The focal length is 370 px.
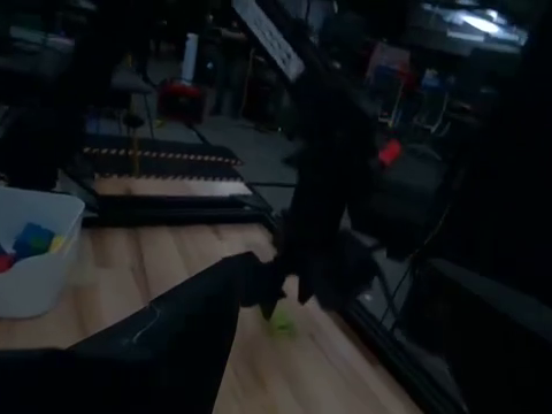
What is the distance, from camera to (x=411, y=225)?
13.00 inches

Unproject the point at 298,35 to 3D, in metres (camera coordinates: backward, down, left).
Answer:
(-0.339, -0.157, -0.021)

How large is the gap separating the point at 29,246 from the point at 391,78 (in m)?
4.899

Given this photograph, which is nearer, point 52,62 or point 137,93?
point 52,62

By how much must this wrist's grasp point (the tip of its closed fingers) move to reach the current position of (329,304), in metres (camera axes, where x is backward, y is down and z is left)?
(-0.277, 0.082, -0.039)

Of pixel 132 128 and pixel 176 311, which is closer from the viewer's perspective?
pixel 176 311

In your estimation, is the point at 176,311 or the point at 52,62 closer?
the point at 176,311

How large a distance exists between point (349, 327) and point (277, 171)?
3.034 metres

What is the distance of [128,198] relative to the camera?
0.645 m

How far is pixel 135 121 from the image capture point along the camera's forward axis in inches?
45.71

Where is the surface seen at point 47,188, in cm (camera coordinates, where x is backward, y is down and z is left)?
(-53.0, -2.6, 31.3)

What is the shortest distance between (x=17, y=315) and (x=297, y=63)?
373 millimetres

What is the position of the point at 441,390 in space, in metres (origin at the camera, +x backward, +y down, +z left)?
(-0.419, 0.214, -0.192)

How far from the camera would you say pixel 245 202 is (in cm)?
73.9

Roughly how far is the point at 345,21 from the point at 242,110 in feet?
5.838

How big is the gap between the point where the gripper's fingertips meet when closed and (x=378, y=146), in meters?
0.249

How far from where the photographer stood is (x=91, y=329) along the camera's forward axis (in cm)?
40.7

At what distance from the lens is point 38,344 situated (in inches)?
14.81

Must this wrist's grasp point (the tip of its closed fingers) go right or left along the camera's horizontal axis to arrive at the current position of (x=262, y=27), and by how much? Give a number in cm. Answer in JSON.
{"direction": "left", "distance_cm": 2.9}

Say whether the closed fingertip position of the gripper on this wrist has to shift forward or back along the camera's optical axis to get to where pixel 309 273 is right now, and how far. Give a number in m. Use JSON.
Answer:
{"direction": "forward", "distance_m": 0.287}

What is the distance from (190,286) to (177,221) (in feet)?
1.882

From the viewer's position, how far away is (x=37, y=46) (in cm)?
88.8

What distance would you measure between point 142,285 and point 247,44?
321 millimetres

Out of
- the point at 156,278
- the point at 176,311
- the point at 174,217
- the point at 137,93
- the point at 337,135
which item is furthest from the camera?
the point at 137,93

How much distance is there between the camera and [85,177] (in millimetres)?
644

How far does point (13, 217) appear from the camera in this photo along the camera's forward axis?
0.466 meters

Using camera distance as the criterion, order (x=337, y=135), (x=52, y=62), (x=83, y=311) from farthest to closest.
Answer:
(x=52, y=62), (x=83, y=311), (x=337, y=135)
